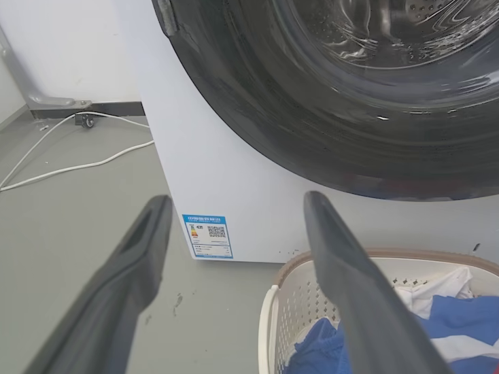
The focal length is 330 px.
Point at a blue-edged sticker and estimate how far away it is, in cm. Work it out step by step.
Pixel: (206, 226)
Edges: (189, 236), (228, 236)
Size in the image = 228 - 189 = 39 px
Physical size ≈ 6.6 cm
Depth = focal length * physical size / size in the image = 330 * 6.6 / 39 = 55.8 cm
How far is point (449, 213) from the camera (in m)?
0.45
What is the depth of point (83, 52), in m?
0.98
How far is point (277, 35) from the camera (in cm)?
32.1
